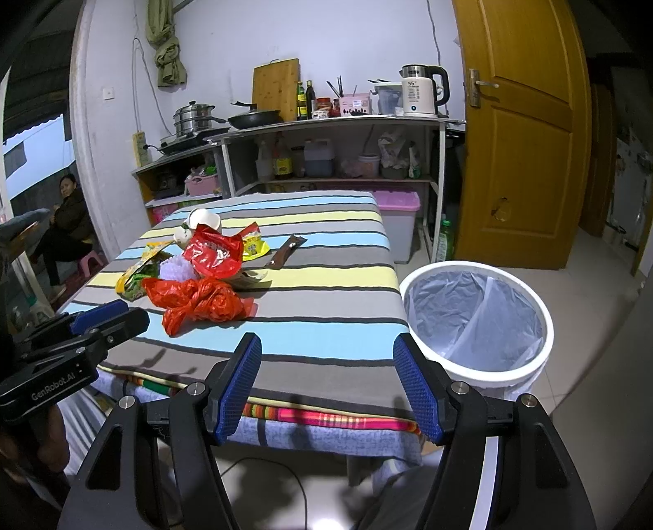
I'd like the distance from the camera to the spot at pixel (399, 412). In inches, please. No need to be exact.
6 in or so.

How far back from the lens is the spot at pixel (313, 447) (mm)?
Approximately 157 mm.

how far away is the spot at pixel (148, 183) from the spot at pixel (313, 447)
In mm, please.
1774 mm or so.

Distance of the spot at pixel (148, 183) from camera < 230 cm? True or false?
True

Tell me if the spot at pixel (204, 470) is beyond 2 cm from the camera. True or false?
True

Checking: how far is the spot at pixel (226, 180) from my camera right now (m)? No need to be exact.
Its depth is about 1.18 m.

